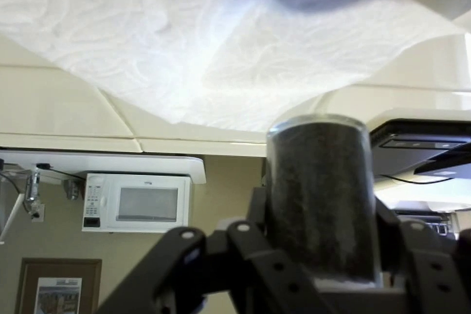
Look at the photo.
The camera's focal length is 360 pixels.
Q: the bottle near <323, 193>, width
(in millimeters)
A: 41 millimeters, roughly.
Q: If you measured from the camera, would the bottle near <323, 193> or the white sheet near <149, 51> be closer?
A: It's the bottle.
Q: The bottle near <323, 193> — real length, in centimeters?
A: I'd put the bottle near <323, 193> at 5.8 centimeters.
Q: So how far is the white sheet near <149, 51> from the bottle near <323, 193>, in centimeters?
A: I'd say 10.8 centimeters.
